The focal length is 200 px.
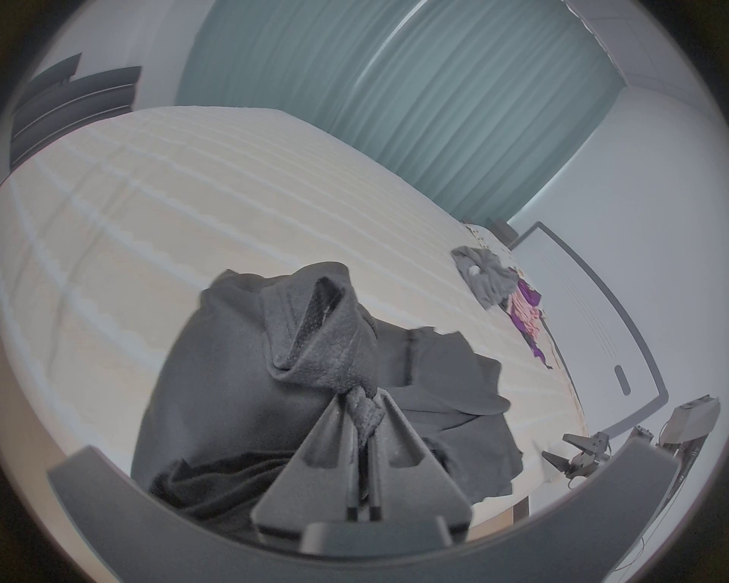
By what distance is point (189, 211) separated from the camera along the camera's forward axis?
0.174 m

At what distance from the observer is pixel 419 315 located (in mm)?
290

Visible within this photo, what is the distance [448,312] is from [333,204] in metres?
0.303

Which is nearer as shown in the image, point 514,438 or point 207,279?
point 207,279

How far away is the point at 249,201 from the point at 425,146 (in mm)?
1487

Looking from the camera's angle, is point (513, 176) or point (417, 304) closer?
point (417, 304)

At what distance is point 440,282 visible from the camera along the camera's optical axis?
0.409 meters

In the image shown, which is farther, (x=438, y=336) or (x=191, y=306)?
(x=438, y=336)

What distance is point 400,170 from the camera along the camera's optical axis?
1352 millimetres

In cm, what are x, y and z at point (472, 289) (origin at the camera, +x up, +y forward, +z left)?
(0.7, 48.6, -29.2)

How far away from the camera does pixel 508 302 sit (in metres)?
0.592

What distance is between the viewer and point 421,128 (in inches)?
44.16

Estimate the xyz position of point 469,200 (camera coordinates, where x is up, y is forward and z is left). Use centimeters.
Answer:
(77.9, 145.7, -90.6)

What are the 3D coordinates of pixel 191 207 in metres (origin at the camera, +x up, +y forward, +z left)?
(0.102, 0.179, 0.206)

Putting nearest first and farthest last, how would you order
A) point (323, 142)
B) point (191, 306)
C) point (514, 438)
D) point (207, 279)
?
1. point (191, 306)
2. point (207, 279)
3. point (514, 438)
4. point (323, 142)

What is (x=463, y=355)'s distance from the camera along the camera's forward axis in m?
0.269

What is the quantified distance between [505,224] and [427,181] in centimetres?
80.4

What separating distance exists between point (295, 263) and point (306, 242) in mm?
46

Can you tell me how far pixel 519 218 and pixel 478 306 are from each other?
1586mm

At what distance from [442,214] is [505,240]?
29.72 inches

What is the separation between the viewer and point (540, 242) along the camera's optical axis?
1101 mm

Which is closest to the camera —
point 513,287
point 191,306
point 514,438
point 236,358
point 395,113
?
point 236,358

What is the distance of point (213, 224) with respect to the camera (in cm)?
18.6
